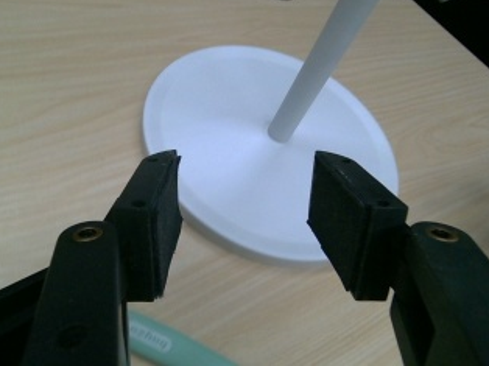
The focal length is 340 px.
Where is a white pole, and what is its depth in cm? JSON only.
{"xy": [335, 38], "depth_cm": 19.4}
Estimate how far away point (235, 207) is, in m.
0.218
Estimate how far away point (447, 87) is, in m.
0.401
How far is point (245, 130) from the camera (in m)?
0.258
